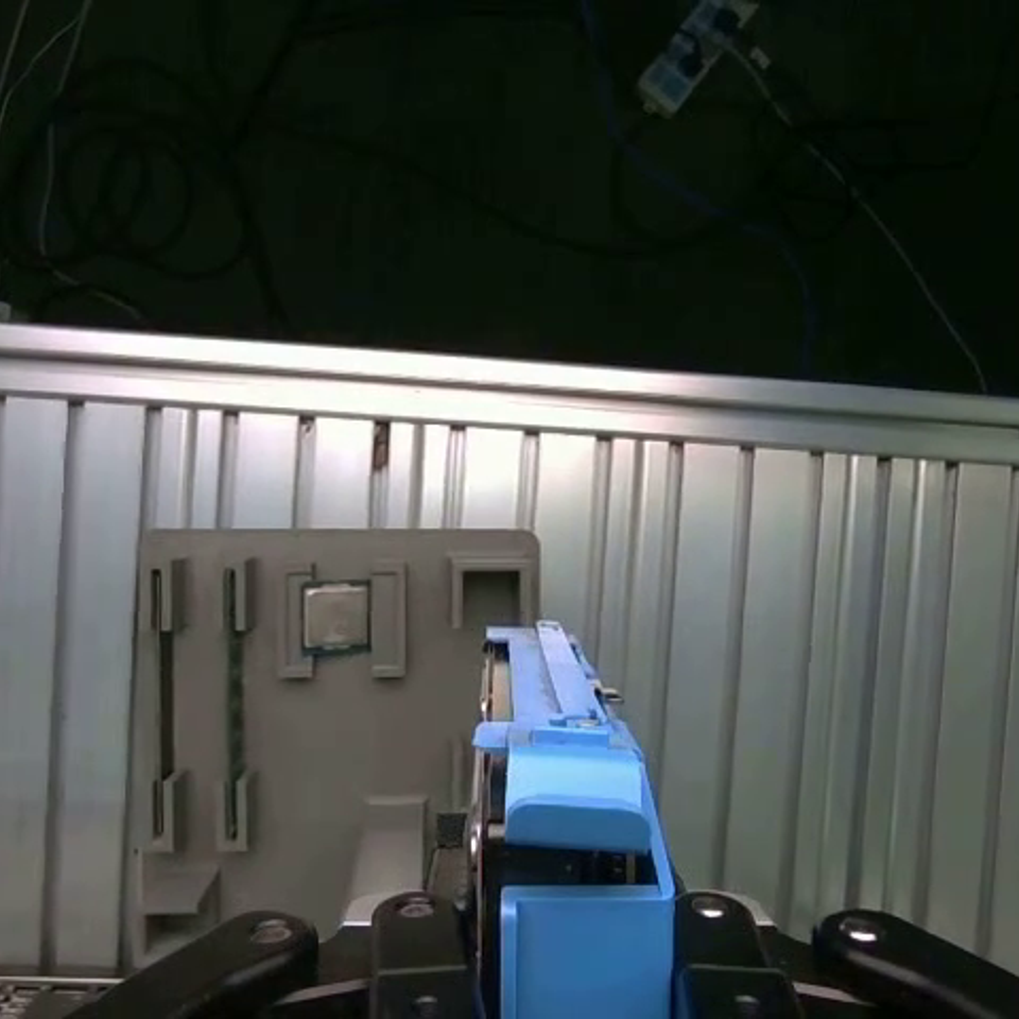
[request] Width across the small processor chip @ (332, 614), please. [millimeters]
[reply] 33 mm
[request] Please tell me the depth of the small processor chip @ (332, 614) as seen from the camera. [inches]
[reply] 16.9 in
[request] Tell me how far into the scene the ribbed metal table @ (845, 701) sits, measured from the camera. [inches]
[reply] 18.4 in
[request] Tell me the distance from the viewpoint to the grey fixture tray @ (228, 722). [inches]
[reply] 16.7 in
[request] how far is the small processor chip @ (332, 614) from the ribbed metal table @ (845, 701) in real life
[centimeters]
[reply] 28.6 cm
